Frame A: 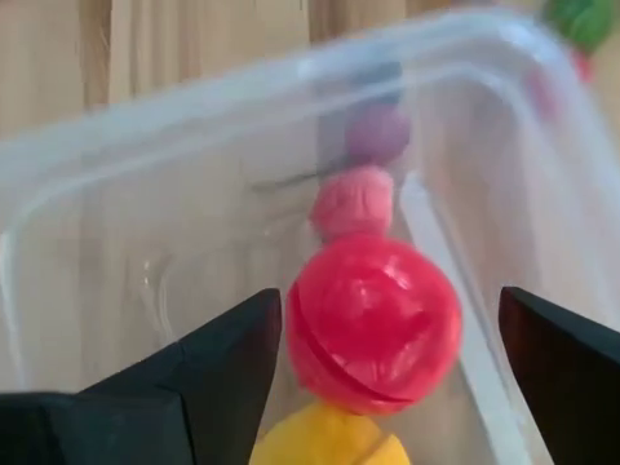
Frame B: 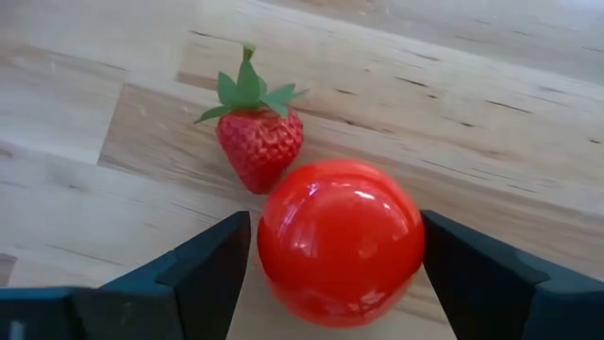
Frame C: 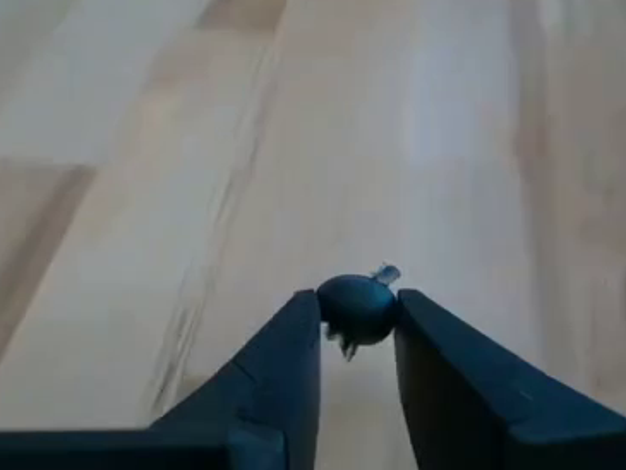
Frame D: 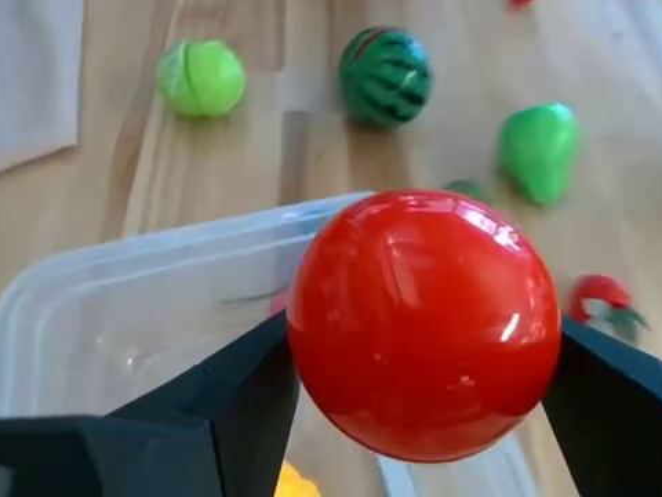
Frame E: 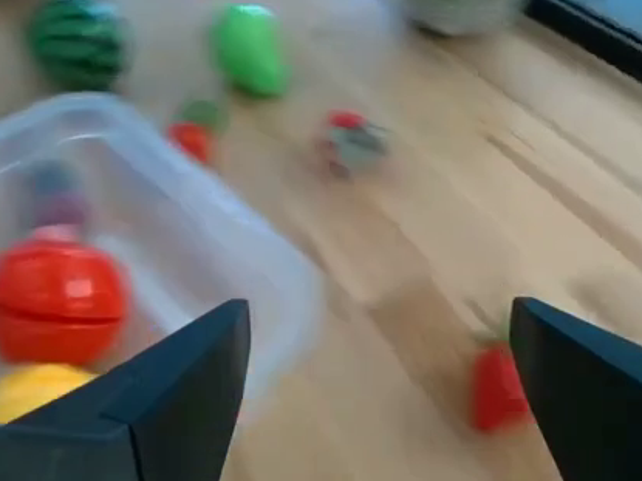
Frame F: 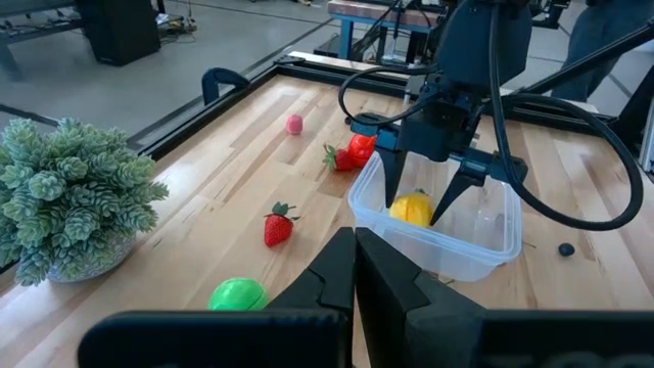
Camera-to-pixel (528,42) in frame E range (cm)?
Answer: 38.4 cm.
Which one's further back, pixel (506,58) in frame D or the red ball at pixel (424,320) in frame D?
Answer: Pixel (506,58) in frame D.
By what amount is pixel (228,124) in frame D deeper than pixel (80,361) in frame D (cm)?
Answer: 7.8 cm.
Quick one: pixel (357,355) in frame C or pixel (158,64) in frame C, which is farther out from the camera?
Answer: Pixel (158,64) in frame C.
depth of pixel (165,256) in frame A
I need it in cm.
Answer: 17.4 cm.
